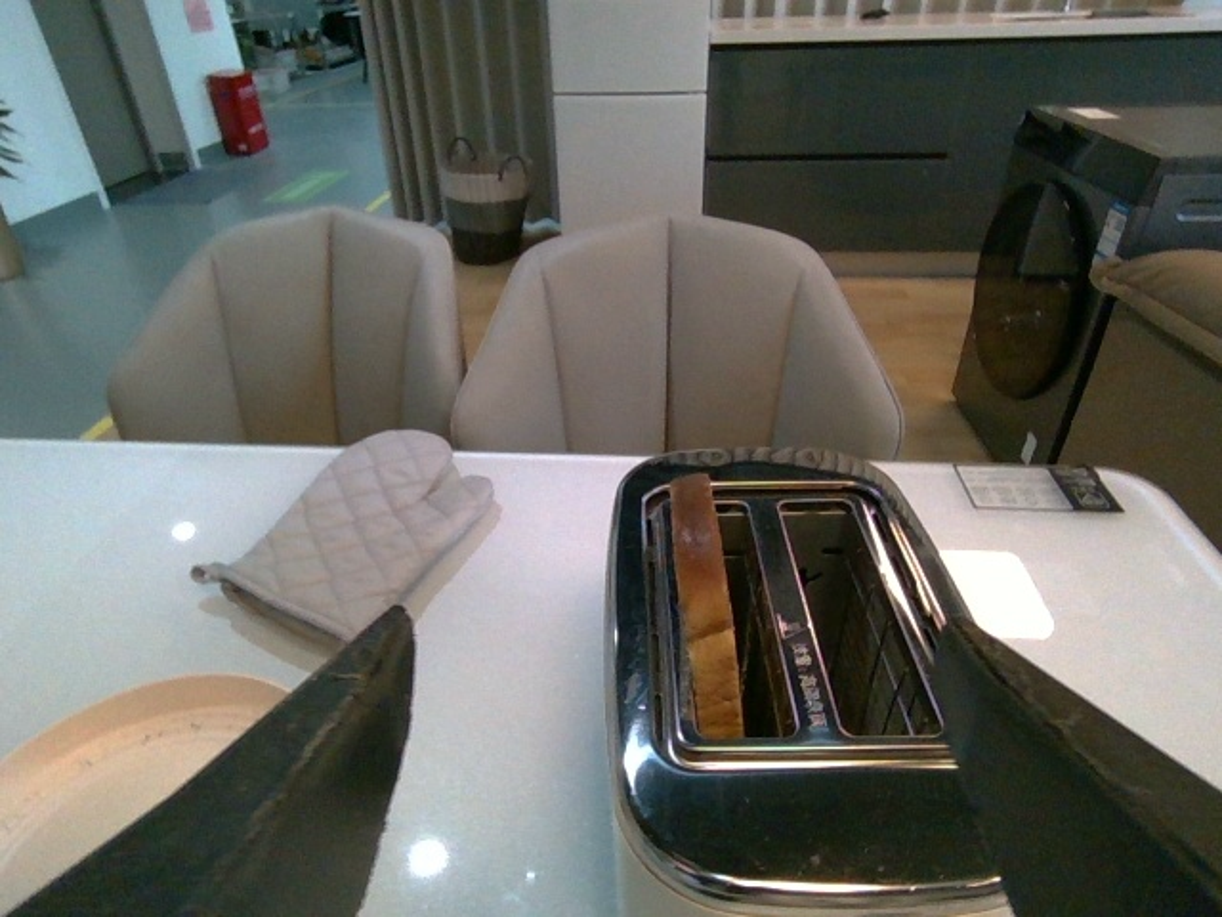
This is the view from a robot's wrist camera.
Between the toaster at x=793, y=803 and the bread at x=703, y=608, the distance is 8 centimetres.
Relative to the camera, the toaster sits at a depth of 25 centimetres.
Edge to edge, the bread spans 2 centimetres.
